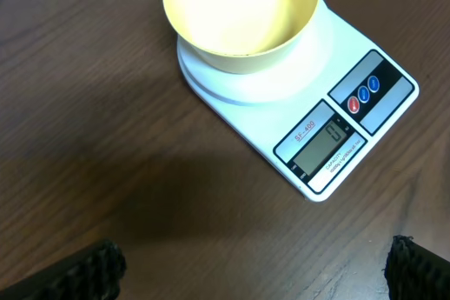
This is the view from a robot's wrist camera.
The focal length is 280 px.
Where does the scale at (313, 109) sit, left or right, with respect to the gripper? right
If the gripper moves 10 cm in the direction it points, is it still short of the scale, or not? Yes
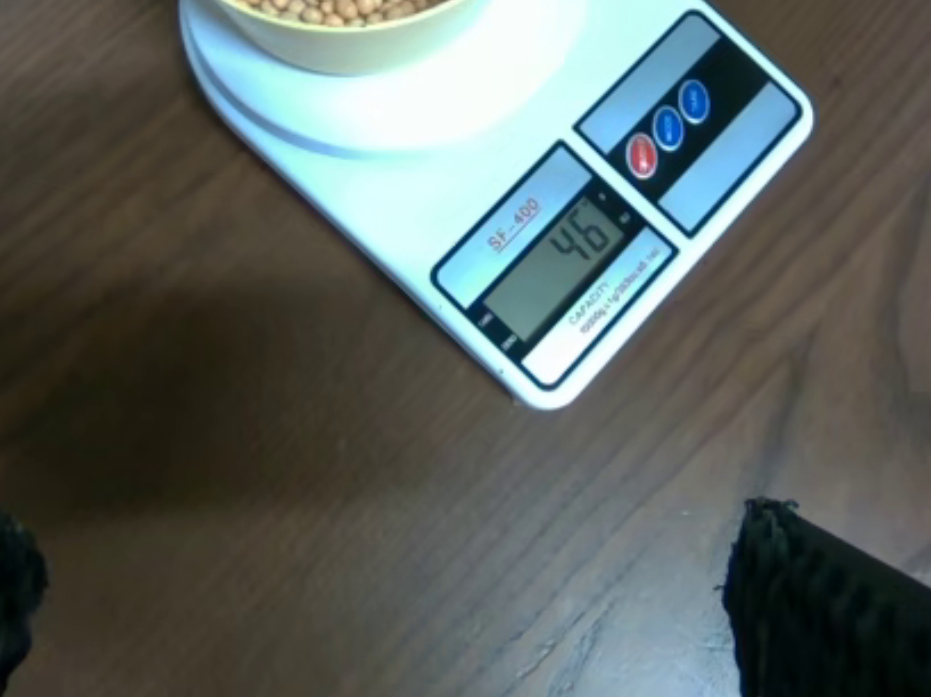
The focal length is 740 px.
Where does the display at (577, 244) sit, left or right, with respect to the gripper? right
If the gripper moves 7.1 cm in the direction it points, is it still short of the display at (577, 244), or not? Yes
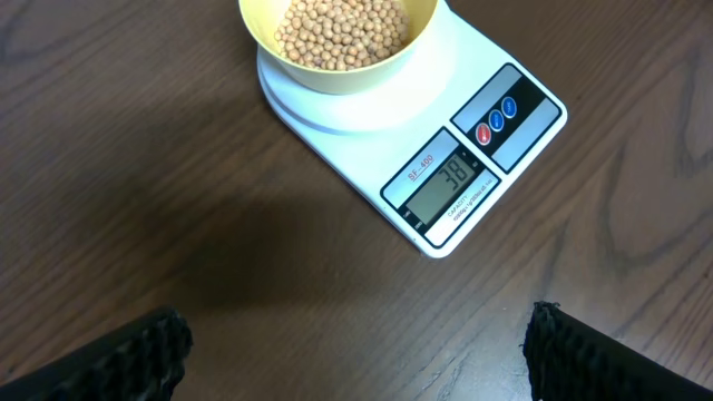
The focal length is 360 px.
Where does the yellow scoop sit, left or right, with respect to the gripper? right
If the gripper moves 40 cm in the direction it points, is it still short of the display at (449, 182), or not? No
